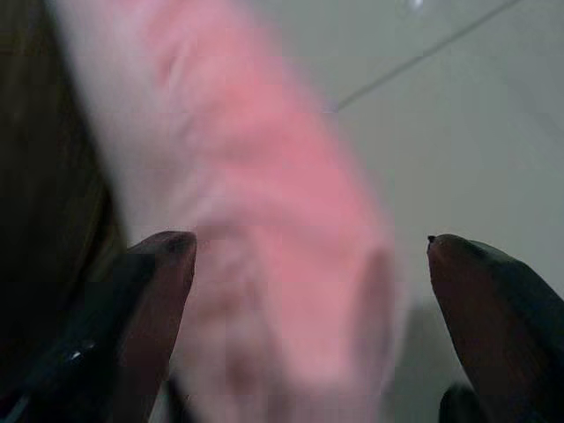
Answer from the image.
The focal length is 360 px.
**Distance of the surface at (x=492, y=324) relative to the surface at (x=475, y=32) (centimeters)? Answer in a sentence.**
As the crow flies, the surface at (x=475, y=32) to the surface at (x=492, y=324) is 65.0 centimeters.

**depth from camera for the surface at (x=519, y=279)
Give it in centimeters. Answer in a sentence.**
The surface at (x=519, y=279) lies at roughly 7.2 centimeters from the camera.

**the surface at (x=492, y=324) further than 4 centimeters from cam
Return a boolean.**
True

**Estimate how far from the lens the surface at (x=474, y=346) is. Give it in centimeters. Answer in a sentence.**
Looking through the camera, the surface at (x=474, y=346) is about 8.3 centimeters away.

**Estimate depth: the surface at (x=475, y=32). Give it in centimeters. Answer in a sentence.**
Measured from the camera, the surface at (x=475, y=32) is 57.8 centimeters away.

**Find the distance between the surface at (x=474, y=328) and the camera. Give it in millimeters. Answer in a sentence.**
Measured from the camera, the surface at (x=474, y=328) is 82 millimeters away.

